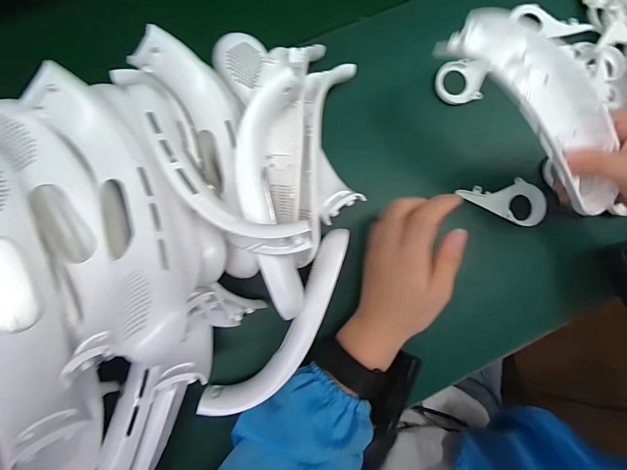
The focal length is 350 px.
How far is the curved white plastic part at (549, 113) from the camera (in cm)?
28.5
